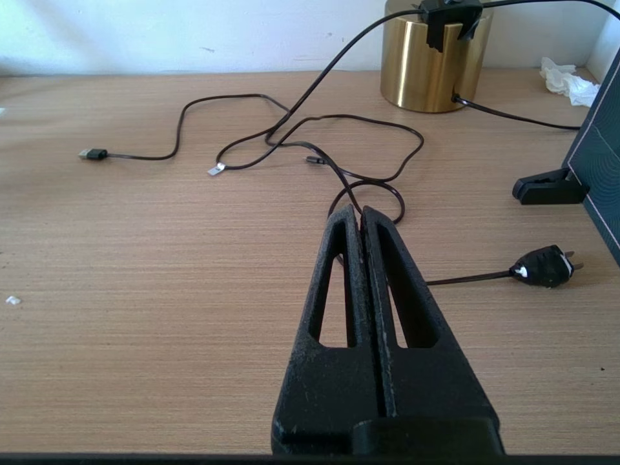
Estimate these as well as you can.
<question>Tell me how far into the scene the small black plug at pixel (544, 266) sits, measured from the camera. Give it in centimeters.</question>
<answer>33 centimeters.</answer>
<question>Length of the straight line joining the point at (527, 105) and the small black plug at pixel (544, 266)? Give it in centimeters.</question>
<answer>27 centimeters.</answer>
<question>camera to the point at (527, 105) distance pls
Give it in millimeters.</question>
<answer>506 millimeters.</answer>
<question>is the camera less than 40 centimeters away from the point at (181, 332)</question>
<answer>Yes.</answer>
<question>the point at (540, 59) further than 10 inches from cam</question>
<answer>Yes.</answer>
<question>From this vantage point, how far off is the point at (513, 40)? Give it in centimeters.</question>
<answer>55 centimeters.</answer>
